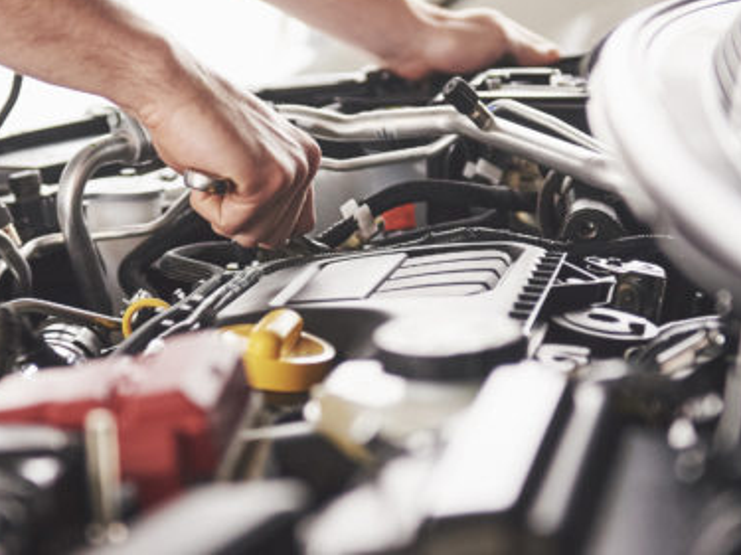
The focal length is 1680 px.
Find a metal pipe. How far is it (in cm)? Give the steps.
Location: (455, 125)
Edge pixels: (277, 109), (609, 160)
Apparent size = √((609 − 277)² + (160 − 109)²) = 336 px
Real size ≈ 33.4 cm
Depth = focal length × real size ÷ apparent size = 1680 × 33.4 ÷ 336 = 167.0 cm
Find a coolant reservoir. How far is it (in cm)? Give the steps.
Location: (411, 380)
Edge pixels: (317, 429), (518, 326)
Apparent size = √((518 − 317)² + (429 − 326)²) = 226 px
Real size ≈ 14.8 cm
Depth = focal length × real size ÷ apparent size = 1680 × 14.8 ÷ 226 = 110.0 cm
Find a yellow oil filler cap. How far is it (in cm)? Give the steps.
Location: (283, 352)
Edge pixels: (228, 326), (329, 372)
Apparent size = √((329 − 228)² + (372 − 326)²) = 111 px
Real size ≈ 7.8 cm
Depth = focal length × real size ÷ apparent size = 1680 × 7.8 ÷ 111 = 118.1 cm
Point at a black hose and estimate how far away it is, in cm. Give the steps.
Location: (429, 196)
Edge pixels: (321, 232), (526, 196)
Apparent size = √((526 − 321)² + (232 − 196)²) = 208 px
Real size ≈ 21.1 cm
Depth = focal length × real size ÷ apparent size = 1680 × 21.1 ÷ 208 = 170.4 cm
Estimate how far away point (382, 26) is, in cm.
218.4
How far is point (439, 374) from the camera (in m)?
1.096
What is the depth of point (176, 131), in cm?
149.9
